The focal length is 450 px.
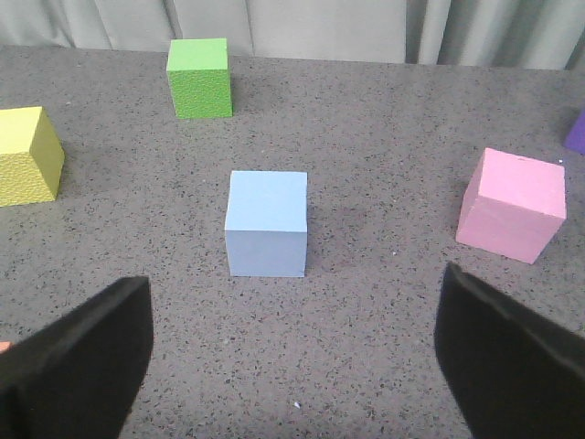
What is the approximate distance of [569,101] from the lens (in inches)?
20.77

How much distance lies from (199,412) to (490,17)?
1.760 ft

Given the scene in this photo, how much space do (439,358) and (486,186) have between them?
274 millimetres

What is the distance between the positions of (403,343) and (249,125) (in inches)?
11.00

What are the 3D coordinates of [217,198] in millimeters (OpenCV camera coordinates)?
(-71, -1, 419)

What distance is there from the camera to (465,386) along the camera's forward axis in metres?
0.093

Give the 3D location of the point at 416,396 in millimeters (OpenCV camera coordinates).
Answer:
(82, 131, 300)

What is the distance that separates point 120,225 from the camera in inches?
15.56

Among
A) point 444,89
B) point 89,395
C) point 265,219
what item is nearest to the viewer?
point 89,395

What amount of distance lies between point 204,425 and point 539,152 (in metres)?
0.408

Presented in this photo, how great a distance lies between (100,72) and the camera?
0.558 m

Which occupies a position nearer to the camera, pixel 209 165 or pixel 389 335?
pixel 389 335

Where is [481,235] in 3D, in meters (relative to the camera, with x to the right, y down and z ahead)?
(0.155, 0.030, 0.370)

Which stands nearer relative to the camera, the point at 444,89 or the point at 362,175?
the point at 362,175

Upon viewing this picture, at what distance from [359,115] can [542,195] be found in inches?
8.65

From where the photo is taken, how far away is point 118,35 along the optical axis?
57.9cm

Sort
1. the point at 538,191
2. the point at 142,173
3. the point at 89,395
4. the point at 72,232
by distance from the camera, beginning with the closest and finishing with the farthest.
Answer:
the point at 89,395 → the point at 538,191 → the point at 72,232 → the point at 142,173

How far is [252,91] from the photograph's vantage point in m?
0.536

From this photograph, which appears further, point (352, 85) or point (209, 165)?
point (352, 85)

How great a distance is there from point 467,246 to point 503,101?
0.230m

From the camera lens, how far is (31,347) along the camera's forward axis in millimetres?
70

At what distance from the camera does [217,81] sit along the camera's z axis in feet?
1.529

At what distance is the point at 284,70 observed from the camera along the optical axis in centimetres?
56.7
